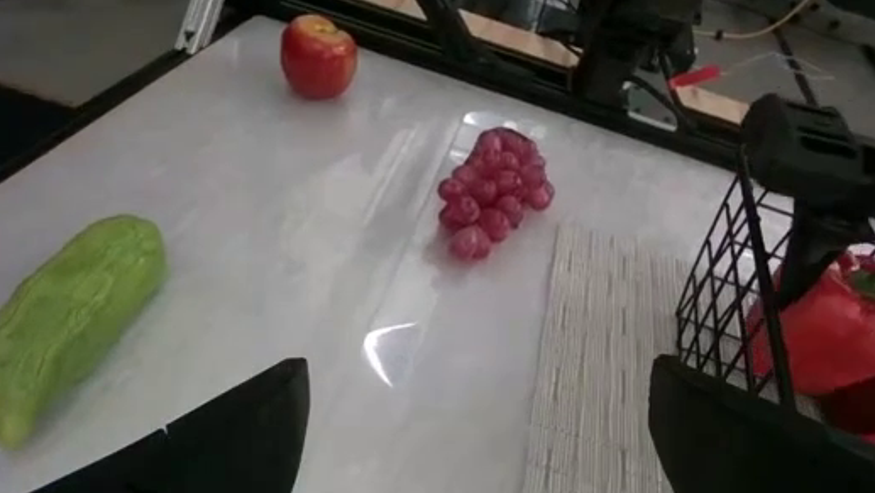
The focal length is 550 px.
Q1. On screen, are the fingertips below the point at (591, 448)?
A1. no

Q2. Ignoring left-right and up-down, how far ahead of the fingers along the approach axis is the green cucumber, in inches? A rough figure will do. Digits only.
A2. 5

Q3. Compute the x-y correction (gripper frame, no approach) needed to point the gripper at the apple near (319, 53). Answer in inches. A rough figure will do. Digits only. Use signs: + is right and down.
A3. [-4, -3]

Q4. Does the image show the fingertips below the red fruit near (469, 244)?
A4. yes

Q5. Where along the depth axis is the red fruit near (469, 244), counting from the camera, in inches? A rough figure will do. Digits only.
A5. 14

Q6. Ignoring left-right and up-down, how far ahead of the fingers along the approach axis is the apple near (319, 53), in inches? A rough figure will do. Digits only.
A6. 15

